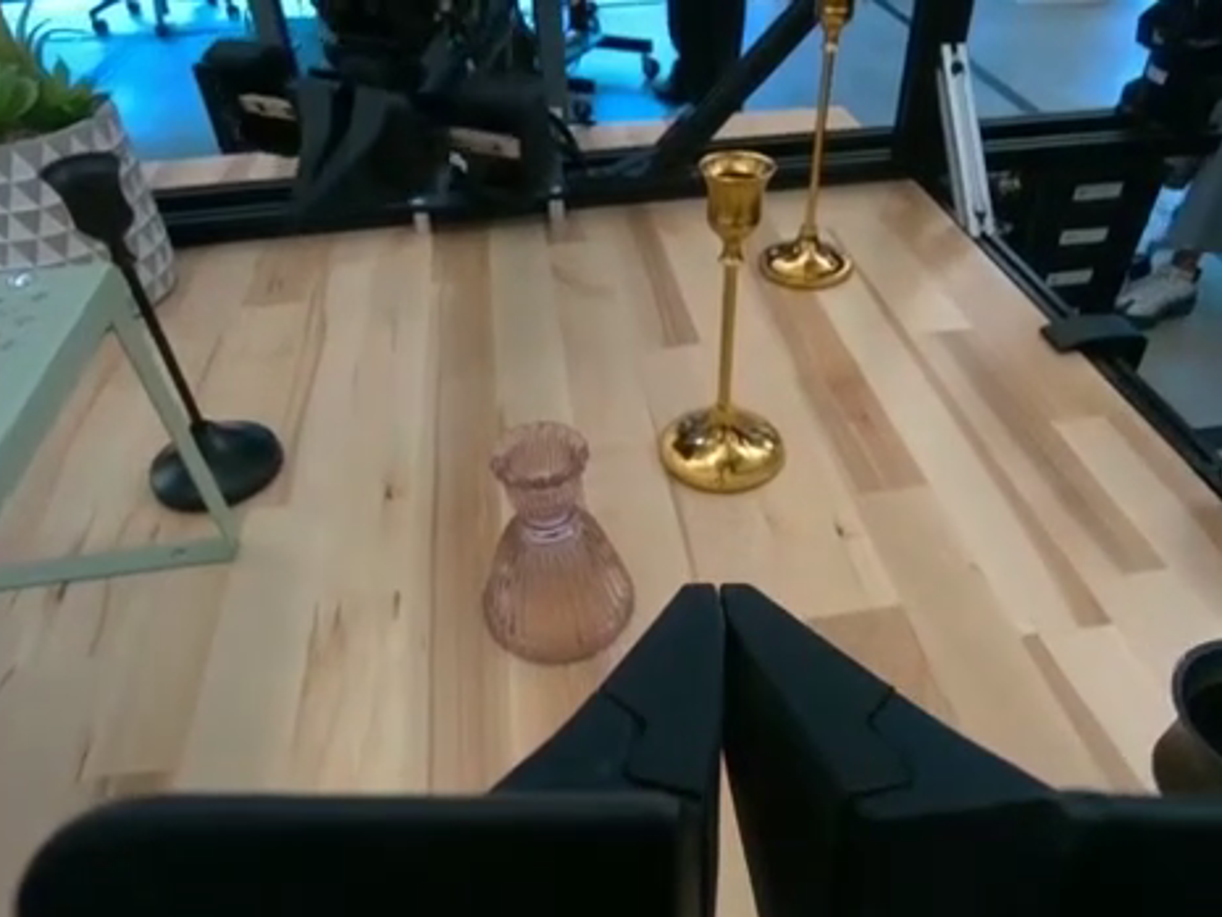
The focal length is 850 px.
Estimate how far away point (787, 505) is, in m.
0.44
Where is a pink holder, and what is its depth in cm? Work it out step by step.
Position in the image: (555, 547)
Opposite edges: (557, 421), (557, 663)
Span in the image = 663 - 421 = 242 px
Real span ≈ 10.6 cm
Distance from the camera = focal length · real span / span in the image = 850 · 10.6 / 242 = 37.2 cm
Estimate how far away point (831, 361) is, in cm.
53.6
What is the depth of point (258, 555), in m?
0.42
